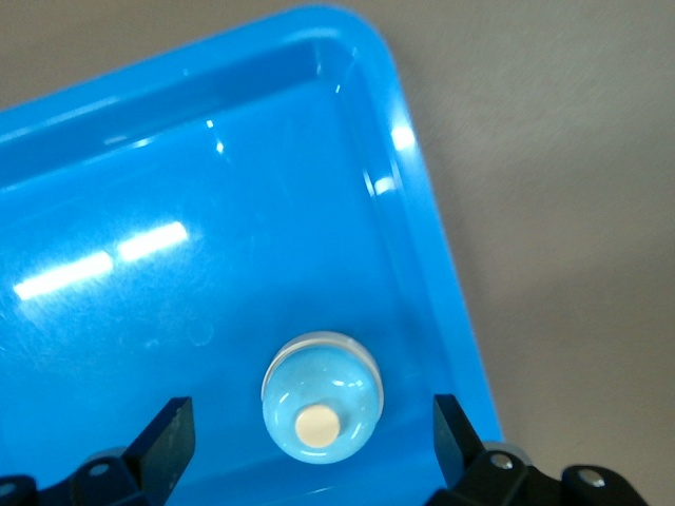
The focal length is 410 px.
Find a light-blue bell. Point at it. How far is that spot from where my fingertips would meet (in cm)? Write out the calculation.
Where the fingertips would meet: pixel (313, 403), depth ≈ 16.4 cm
Light-blue bell: pixel (322, 399), depth ≈ 18.6 cm
Forward = object depth - fingertip depth = 18.6 - 16.4 = 2.2 cm
Right of the fingertips ≈ 0.3 cm
Down from the fingertips ≈ 0.6 cm
Straight-line distance = √(forward² + right² + down²) = √(2.2² + 0.3² + 0.6²) = 2.3 cm
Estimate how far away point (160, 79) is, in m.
0.184
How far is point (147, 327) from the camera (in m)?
0.227
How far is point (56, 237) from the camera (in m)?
0.225
